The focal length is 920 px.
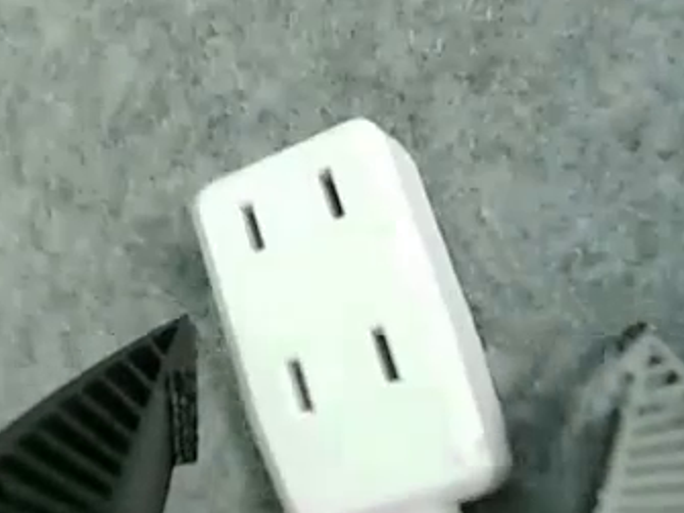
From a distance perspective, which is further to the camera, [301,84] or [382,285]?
[301,84]

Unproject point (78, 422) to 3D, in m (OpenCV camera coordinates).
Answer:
(-0.031, 0.019, 0.107)

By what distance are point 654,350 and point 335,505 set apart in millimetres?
42

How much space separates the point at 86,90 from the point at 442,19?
63mm

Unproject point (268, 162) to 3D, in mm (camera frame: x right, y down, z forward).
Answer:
(-10, -12, 120)

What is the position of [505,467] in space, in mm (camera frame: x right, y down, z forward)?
(19, 25, 116)

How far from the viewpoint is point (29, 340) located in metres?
0.151

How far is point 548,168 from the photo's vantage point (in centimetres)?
12.8

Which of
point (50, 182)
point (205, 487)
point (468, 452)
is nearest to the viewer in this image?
point (468, 452)

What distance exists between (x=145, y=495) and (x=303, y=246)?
3.5 centimetres

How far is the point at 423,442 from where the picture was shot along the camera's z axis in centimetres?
10.9

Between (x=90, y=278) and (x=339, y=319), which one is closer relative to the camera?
(x=339, y=319)

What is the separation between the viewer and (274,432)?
114 mm

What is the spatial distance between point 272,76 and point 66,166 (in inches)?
1.59

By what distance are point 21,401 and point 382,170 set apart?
0.075 metres

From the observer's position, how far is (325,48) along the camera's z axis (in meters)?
0.144

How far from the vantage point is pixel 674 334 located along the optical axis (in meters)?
0.119

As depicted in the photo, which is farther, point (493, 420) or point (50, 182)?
point (50, 182)

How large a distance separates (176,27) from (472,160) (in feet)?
0.188

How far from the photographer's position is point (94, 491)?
9.8 cm

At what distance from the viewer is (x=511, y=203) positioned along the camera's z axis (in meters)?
0.128

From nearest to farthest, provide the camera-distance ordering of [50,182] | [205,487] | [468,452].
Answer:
[468,452], [205,487], [50,182]

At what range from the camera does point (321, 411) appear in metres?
0.113
